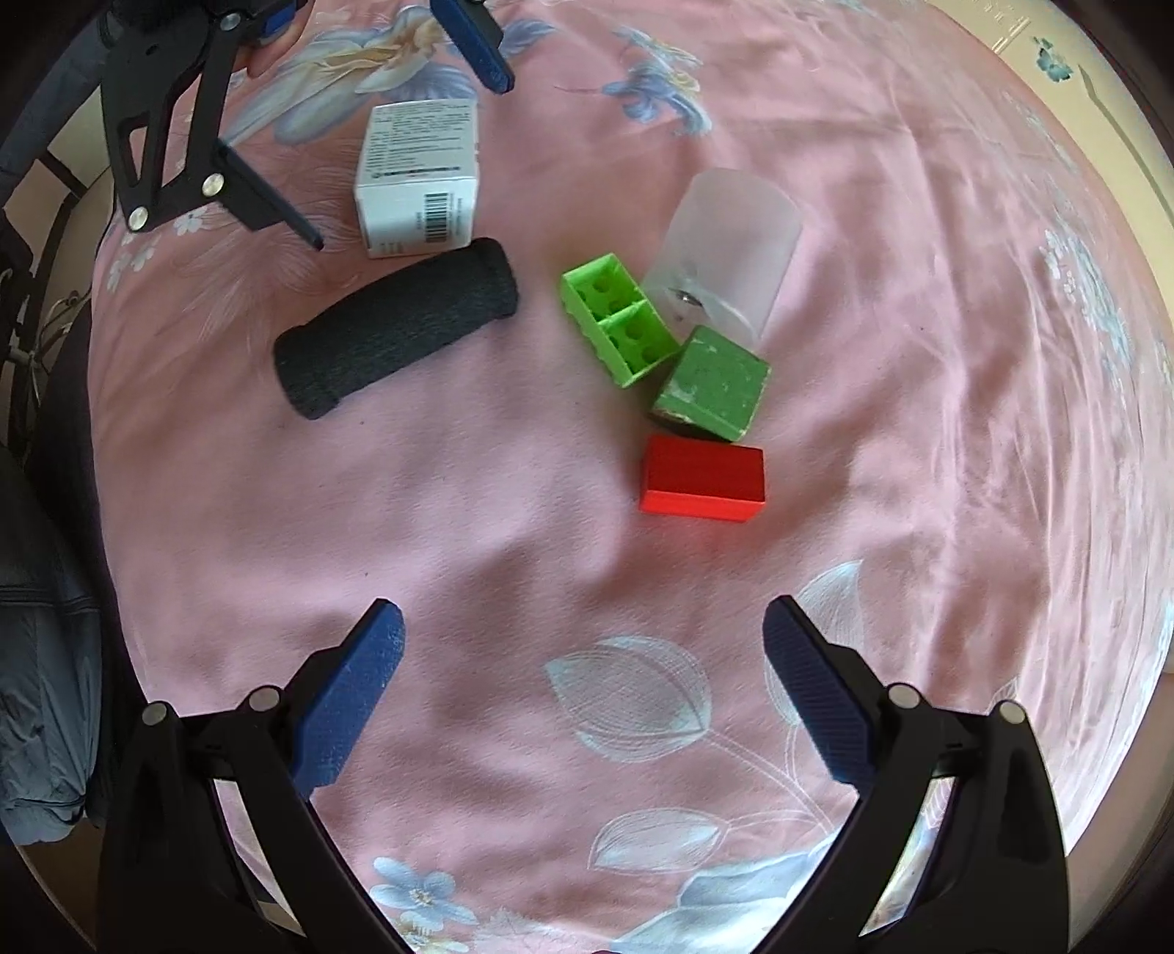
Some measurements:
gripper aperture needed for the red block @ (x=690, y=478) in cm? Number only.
2.5
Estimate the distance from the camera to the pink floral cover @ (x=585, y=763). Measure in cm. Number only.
13.6
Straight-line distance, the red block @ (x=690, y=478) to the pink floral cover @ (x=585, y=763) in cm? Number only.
10.5
